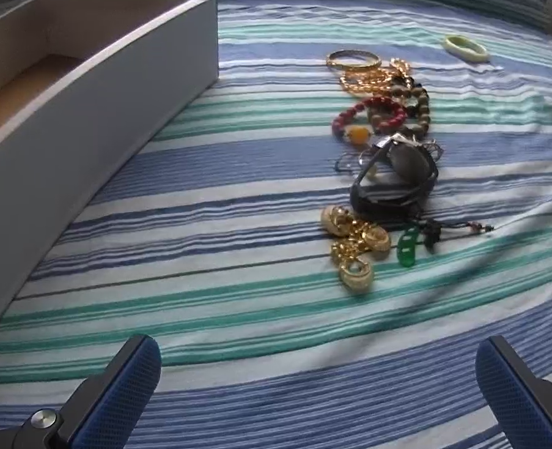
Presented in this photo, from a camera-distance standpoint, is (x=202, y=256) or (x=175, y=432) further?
(x=202, y=256)

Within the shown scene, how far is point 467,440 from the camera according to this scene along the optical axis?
0.567 ft

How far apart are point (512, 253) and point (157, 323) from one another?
0.27 metres

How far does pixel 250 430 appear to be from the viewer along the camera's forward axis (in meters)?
0.18

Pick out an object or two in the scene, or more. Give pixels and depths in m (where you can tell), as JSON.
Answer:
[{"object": "long white box", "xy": [32, 156], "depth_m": 0.206}, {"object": "black watch", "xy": [395, 180], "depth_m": 0.302}, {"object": "green pendant", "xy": [406, 248], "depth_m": 0.256}, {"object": "pale green bangle", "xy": [466, 46]}]

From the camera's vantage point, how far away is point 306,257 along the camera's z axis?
0.25m

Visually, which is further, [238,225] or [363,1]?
[363,1]

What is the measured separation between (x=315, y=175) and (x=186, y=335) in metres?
0.16

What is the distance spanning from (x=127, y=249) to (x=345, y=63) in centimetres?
33.1

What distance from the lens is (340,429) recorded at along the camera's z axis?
18.2 cm

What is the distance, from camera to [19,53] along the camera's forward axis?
1.307 feet

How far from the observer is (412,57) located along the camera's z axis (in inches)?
17.85

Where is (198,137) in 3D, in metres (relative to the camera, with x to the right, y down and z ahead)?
(-0.071, -0.077, 0.329)

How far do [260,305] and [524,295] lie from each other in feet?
0.64

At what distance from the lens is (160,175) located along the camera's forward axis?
298 millimetres

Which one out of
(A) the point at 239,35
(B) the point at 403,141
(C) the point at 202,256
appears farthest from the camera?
(A) the point at 239,35

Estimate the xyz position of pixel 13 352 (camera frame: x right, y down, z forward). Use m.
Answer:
(-0.179, 0.083, 0.198)

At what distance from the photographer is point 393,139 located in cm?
28.9
